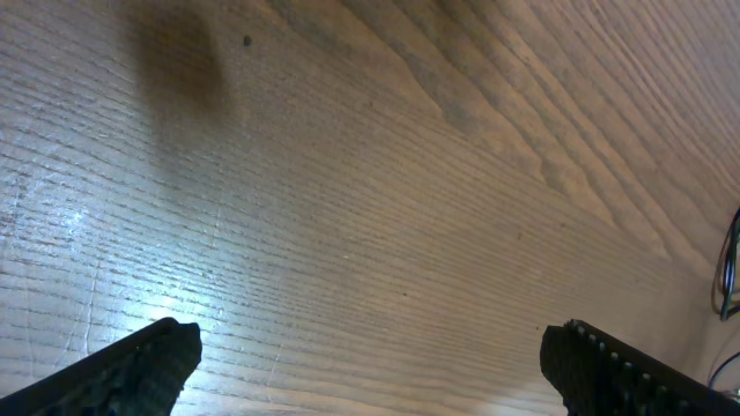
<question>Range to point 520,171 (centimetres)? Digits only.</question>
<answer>22.1</answer>
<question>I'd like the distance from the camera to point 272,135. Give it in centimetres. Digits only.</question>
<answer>15.7</answer>
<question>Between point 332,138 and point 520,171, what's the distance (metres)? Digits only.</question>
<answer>0.118</answer>
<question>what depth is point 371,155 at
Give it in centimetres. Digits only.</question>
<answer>17.8</answer>
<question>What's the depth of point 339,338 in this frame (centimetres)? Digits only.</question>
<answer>20.9</answer>
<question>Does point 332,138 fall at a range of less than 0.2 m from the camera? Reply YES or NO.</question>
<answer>YES.</answer>
